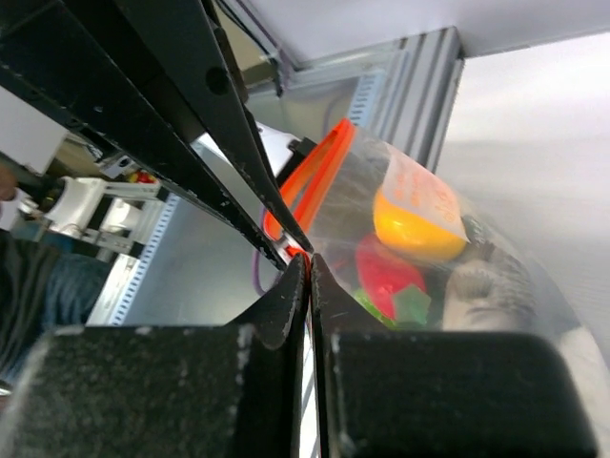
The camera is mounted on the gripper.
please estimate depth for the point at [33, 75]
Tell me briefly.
The depth at the point at [33, 75] is 101 mm.
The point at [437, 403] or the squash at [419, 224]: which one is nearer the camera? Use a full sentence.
Weighing the point at [437, 403] against the squash at [419, 224] for camera distance, the nearer is the point at [437, 403].
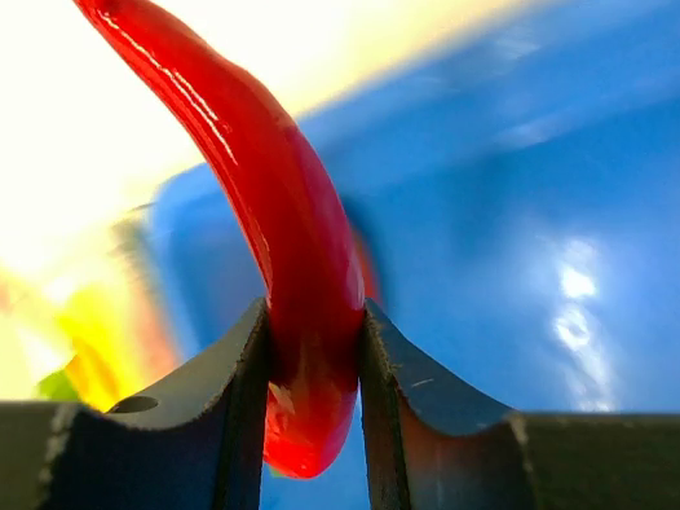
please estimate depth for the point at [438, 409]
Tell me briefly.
The depth at the point at [438, 409] is 84 mm.
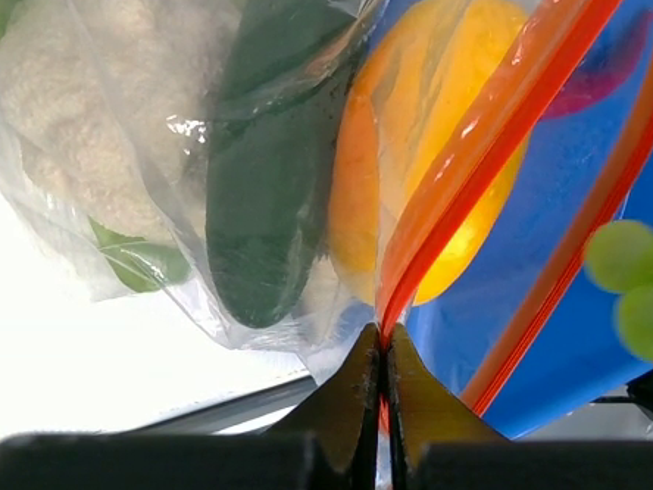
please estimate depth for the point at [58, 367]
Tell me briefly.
The depth at the point at [58, 367] is 322 mm.
